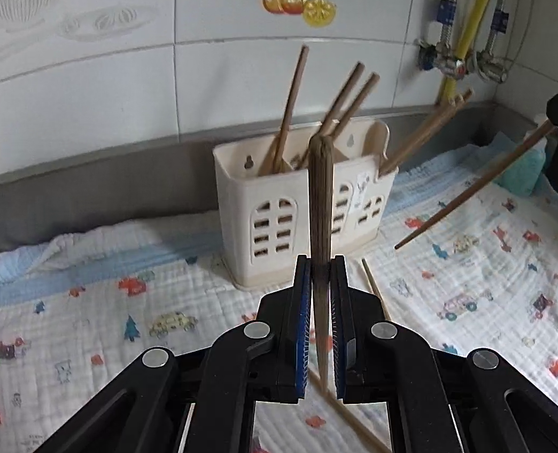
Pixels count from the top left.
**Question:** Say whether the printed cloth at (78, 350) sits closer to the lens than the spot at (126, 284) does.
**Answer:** yes

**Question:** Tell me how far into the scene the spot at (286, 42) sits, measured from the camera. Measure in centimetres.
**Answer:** Roughly 34.9cm.

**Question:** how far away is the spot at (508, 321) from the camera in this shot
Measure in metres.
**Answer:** Approximately 0.304m.

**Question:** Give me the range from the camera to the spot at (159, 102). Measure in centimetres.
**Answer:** It's about 33.6cm away.

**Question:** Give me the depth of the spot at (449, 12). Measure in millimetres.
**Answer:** Approximately 357mm.

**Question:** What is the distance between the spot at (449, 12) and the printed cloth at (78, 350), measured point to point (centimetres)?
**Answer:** That's roughly 63.2cm.

